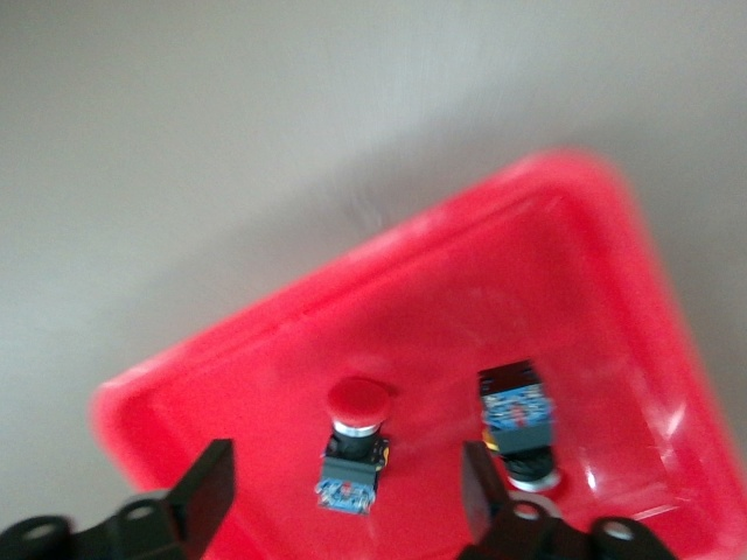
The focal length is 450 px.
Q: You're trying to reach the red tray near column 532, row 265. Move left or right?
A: right
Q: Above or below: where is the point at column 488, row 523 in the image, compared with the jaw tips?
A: below
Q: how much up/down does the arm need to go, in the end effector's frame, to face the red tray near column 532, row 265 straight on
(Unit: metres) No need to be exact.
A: up: 0.07
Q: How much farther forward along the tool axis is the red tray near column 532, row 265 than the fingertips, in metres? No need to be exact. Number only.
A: 0.09
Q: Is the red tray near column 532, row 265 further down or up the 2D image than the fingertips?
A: up
